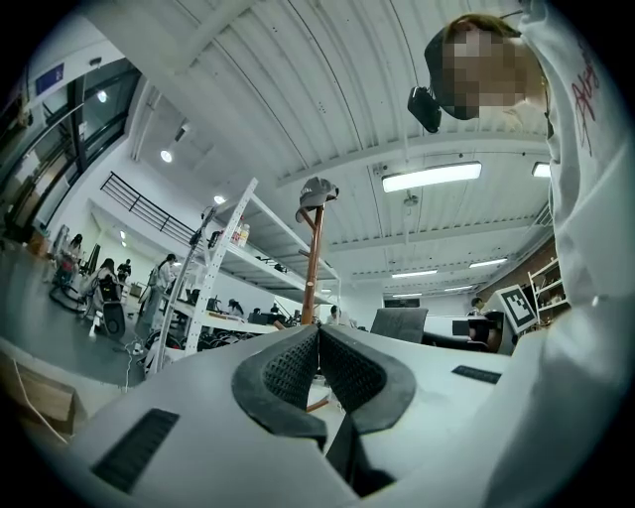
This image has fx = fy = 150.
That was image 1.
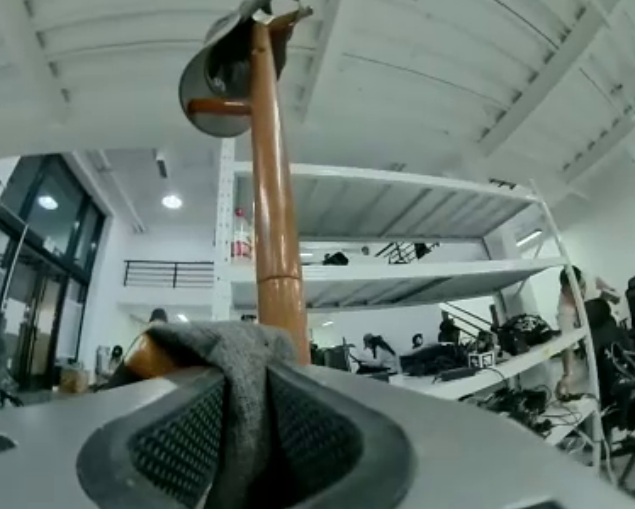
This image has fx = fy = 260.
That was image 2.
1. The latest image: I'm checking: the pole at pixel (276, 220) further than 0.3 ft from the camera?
Yes.
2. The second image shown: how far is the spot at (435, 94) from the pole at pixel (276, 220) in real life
7.7 ft.
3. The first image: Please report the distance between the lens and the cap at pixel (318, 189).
1.9 ft.
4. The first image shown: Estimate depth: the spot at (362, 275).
15.7 ft.
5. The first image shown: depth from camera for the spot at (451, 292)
14.6 ft.
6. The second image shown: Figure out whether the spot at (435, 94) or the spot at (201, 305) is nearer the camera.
The spot at (435, 94).
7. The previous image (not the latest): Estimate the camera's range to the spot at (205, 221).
3.7 ft.
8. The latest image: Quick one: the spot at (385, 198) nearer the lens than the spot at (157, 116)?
Yes.
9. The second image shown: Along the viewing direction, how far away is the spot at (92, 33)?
2.7 ft.
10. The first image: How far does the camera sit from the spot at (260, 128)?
4.5 ft.
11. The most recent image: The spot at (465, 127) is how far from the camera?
7.3 ft.
